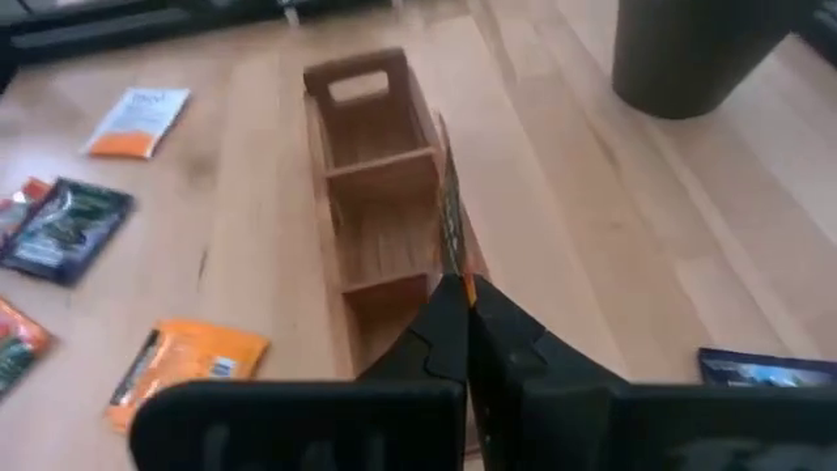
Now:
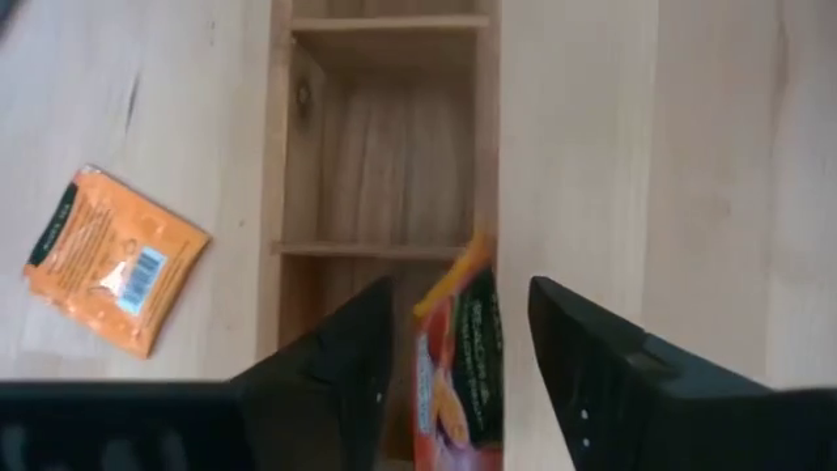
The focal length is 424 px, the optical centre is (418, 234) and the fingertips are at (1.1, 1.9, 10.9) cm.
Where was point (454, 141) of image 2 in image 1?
[435, 226]
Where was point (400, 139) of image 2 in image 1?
[399, 236]
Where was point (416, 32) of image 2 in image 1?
[396, 164]
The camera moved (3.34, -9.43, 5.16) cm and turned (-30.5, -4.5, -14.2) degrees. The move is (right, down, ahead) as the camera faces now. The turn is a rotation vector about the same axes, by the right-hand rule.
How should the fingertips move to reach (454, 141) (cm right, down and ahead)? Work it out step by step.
Same point in image 1: (435, 226)
Lens distortion: small
With the camera's turn undone = (435, 226) rotated by (30.5, 4.5, 14.2) degrees = (508, -15)
Disparity in y = -15 - 141 = -156 px
Pixels from centre = -15 - 234 = -249 px
Depth = (focal length * move down - pixels from centre * move ahead) / disparity = (424 * (-9.43) - (-249) * 5.16) / (-156) = (-3998.32 - (-1284.84)) / (-156) = -2713.48 / (-156) = 17.4 cm
Right of the camera = (x - centre x) * depth / focal length = (454 - 418) * 17.4 / 424 = 1.5 cm
Down from the camera = (y - centre y) * depth / focal length = (141 - 234) * 17.4 / 424 = -3.8 cm
Offset = (right, down, depth) - fingertips = (1.5, -3.8, 17.4) - (1.1, 1.9, 10.9) = (0.4, -5.7, 6.5) cm
Between the fingers? no
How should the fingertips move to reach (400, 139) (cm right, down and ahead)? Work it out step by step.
Same point in image 1: (399, 236)
Lens distortion: small
With the camera's turn undone = (399, 236) rotated by (30.5, 4.5, 14.2) degrees = (464, -12)
Disparity in y = -12 - 139 = -151 px
Pixels from centre = -12 - 234 = -246 px
Depth = (focal length * move down - pixels from centre * move ahead) / disparity = (424 * (-9.43) - (-246) * 5.16) / (-151) = (-3998.32 - (-1269.36)) / (-151) = -2728.96 / (-151) = 18.1 cm
Right of the camera = (x - centre x) * depth / focal length = (400 - 418) * 18.1 / 424 = -0.8 cm
Down from the camera = (y - centre y) * depth / focal length = (139 - 234) * 18.1 / 424 = -4.1 cm
Offset = (right, down, depth) - fingertips = (-0.8, -4.1, 18.1) - (1.1, 1.9, 10.9) = (-1.9, -6.0, 7.2) cm
Between the fingers? no
